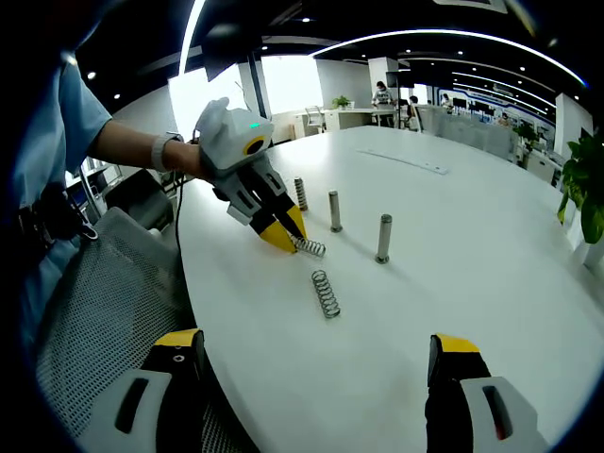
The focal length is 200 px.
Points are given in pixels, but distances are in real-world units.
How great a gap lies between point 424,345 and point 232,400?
169 millimetres

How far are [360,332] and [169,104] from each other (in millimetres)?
4483

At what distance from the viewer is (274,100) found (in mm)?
3540

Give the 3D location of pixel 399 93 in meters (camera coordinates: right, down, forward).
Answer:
(1.551, -2.550, 2.544)

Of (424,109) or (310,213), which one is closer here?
(310,213)

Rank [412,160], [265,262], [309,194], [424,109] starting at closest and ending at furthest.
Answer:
[265,262]
[309,194]
[412,160]
[424,109]

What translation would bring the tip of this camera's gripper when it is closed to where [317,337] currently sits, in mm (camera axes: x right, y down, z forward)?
(2, 24, 36)

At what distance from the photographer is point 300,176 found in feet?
1.567

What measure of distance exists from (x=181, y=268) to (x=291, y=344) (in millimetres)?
248

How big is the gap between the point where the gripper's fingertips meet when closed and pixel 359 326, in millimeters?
57

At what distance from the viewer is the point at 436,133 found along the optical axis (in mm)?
849

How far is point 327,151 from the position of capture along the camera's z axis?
638mm

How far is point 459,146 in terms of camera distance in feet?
2.135

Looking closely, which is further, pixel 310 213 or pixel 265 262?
pixel 310 213

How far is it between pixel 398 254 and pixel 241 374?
213mm

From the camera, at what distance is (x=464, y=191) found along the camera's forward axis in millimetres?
327

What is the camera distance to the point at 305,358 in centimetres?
14.8

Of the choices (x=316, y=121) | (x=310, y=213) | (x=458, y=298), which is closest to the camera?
(x=458, y=298)

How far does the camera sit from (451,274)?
18.5 centimetres

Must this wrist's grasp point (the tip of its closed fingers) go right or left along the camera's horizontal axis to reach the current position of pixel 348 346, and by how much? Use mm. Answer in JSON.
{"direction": "right", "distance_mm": 28}

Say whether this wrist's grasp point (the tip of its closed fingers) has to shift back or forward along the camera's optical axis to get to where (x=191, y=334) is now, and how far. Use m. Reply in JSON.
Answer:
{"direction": "back", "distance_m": 0.036}

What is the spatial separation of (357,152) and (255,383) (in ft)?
2.113

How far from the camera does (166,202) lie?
3.989 feet

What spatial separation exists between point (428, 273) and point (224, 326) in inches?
8.99

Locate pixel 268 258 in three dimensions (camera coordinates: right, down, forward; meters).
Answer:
(-0.054, 0.023, 0.255)

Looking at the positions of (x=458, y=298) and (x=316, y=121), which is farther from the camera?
(x=316, y=121)

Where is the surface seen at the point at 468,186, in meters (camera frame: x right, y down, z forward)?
(0.362, -0.123, 0.342)
